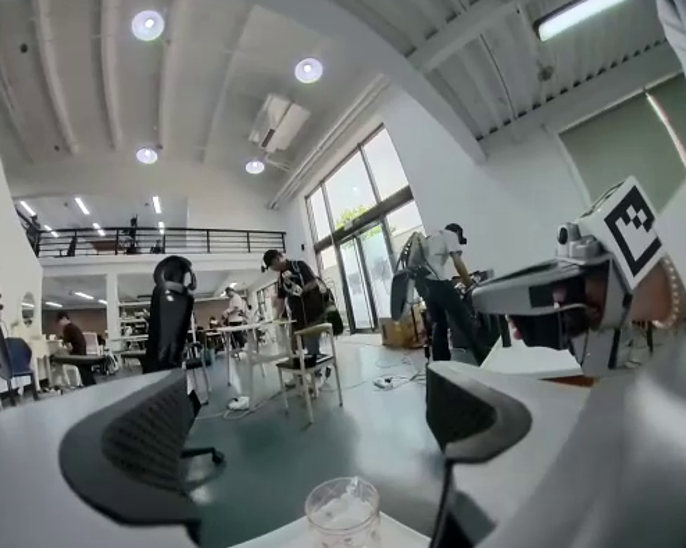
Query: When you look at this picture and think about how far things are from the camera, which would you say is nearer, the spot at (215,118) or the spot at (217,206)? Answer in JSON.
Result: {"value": "spot at (215,118)"}
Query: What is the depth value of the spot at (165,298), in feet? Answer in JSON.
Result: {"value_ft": 2.2}
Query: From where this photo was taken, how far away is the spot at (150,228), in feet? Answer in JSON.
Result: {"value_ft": 13.9}
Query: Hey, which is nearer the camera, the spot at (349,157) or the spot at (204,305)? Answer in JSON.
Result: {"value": "spot at (349,157)"}
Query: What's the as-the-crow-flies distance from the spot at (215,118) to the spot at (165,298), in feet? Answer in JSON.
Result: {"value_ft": 19.0}
